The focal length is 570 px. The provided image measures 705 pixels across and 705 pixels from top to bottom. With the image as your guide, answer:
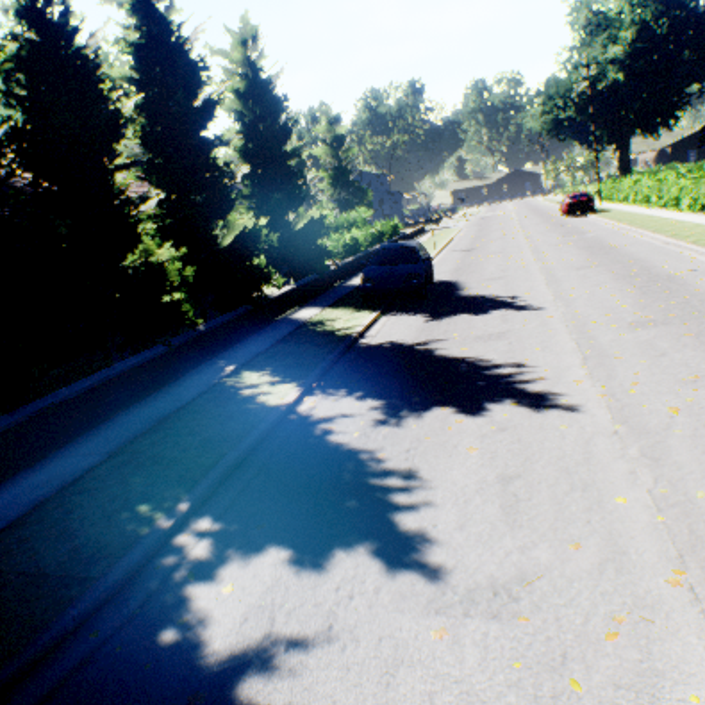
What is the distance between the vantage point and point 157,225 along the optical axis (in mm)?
14709

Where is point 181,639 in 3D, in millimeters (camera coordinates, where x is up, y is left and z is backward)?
(-2118, 1291, -4343)

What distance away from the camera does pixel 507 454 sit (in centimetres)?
660

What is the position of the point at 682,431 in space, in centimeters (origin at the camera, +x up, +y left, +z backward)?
(-80, -348, -661)

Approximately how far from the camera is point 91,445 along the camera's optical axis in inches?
335

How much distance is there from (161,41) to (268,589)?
1463 centimetres

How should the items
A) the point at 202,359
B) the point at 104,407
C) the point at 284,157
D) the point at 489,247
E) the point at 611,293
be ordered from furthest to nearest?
the point at 489,247 > the point at 284,157 > the point at 611,293 > the point at 202,359 > the point at 104,407

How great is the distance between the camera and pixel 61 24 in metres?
11.2

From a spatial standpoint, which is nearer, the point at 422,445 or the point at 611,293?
the point at 422,445

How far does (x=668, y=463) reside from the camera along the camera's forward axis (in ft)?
19.6

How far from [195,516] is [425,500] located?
95.7 inches

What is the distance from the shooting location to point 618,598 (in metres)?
4.26

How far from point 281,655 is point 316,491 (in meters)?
2.34

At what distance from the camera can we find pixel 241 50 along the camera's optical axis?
20.1 meters

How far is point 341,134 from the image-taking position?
63.7 metres

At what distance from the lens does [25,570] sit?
17.4ft

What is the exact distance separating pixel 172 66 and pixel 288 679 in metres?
15.4

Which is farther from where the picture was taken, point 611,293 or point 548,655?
point 611,293

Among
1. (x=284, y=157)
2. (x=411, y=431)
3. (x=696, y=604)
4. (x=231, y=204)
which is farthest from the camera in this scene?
(x=284, y=157)

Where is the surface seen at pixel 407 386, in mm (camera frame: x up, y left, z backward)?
(-512, -853, -9453)

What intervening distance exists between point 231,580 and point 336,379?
575 centimetres

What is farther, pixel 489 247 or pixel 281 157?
pixel 489 247

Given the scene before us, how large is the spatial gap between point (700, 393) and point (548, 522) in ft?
11.7
